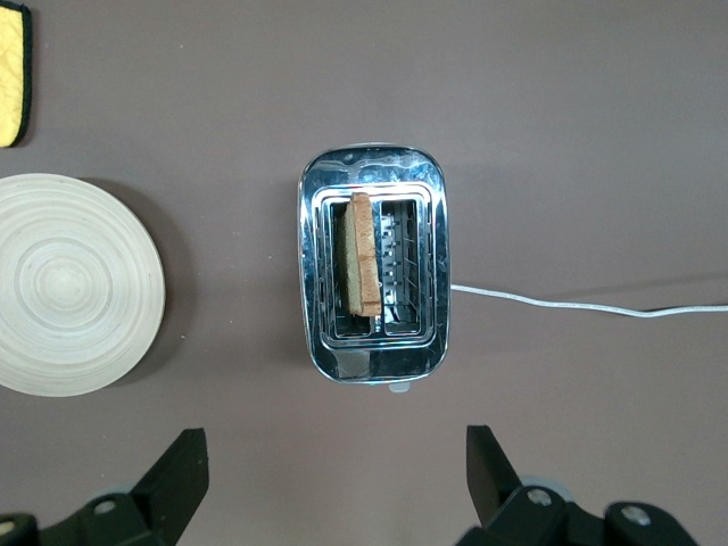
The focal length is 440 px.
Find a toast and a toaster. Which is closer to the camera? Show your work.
Toast: pixel (362, 254), depth: about 40.3 cm
Toaster: pixel (374, 362), depth: about 46.2 cm
Comparison: 40.3 < 46.2
Closer to the camera: toast
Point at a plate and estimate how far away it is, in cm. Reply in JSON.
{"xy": [72, 286], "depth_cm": 61.3}
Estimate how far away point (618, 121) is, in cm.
62.0
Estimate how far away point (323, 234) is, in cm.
44.6
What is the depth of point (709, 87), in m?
0.618
